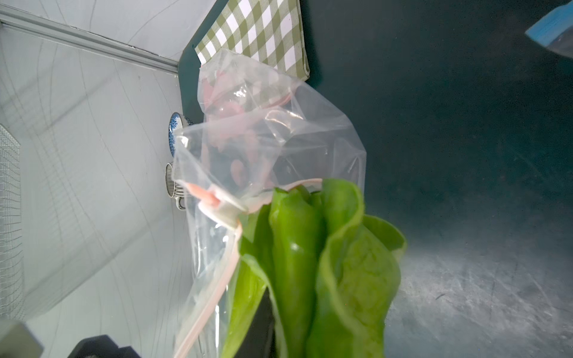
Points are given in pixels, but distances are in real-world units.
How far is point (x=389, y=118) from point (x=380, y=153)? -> 3.8 cm
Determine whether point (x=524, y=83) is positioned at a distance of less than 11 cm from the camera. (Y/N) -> N
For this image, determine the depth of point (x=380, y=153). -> 23.9 cm
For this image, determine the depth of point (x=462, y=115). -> 18.7 cm
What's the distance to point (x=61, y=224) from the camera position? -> 47.5 cm
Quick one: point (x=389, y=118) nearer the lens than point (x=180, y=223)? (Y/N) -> Y
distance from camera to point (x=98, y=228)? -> 51.6 cm
